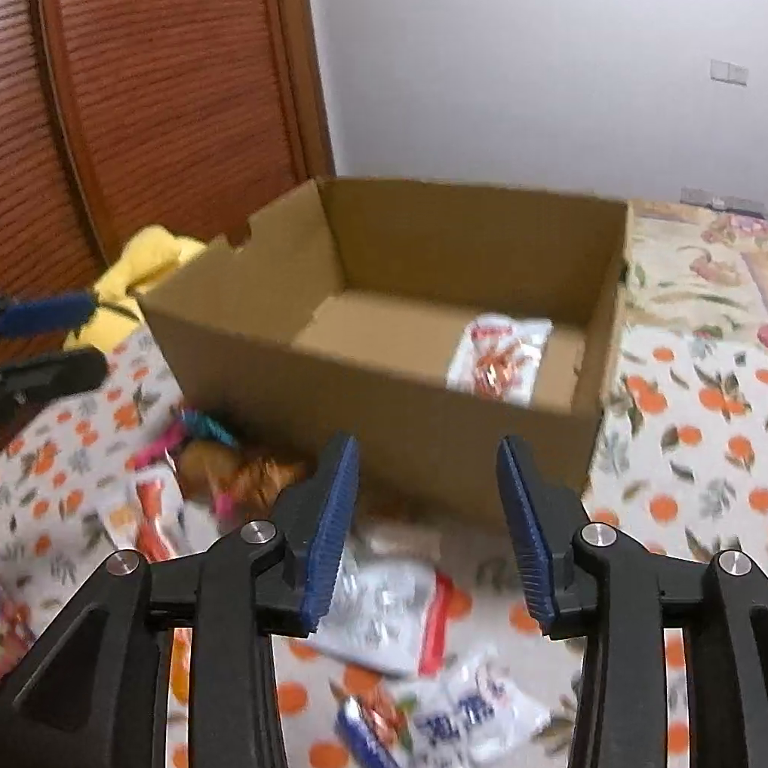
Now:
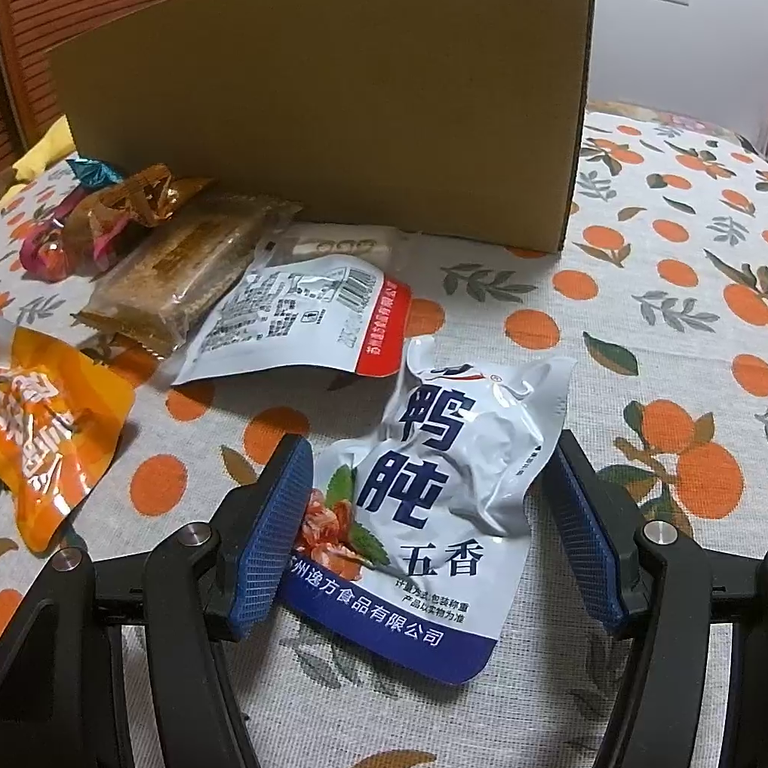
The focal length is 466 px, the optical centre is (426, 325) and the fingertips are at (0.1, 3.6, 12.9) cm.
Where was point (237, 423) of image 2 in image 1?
[339, 666]
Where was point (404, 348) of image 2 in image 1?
[445, 635]
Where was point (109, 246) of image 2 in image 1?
[229, 509]
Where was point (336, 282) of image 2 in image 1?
[406, 599]
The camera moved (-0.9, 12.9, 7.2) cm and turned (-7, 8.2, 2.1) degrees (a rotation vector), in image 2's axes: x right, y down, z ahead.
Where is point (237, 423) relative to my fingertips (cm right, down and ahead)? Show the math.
Same point in image 1: (339, 666)
Lens distortion: too large to triangulate
Depth by eye ≈ 13.7 cm
Right of the camera ≈ -6.0 cm
Down from the camera ≈ 3.1 cm
From the fingertips = (right, down, depth) - fingertips = (-6.0, 3.1, 13.7) - (0.1, 3.6, 12.9) = (-6.1, -0.5, 0.8) cm
Between the fingers? no
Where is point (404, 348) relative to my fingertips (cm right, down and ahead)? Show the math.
Same point in image 1: (445, 635)
Lens distortion: too large to triangulate
Depth by eye ≈ 15.5 cm
Right of the camera = (x - centre x) · depth / focal length = (404 - 426) · 15.5 / 466 = -0.7 cm
Down from the camera = (y - centre y) · depth / focal length = (348 - 325) · 15.5 / 466 = 0.8 cm
From the fingertips = (right, down, depth) - fingertips = (-0.7, 0.8, 15.5) - (0.1, 3.6, 12.9) = (-0.8, -2.8, 2.6) cm
Between the fingers? no
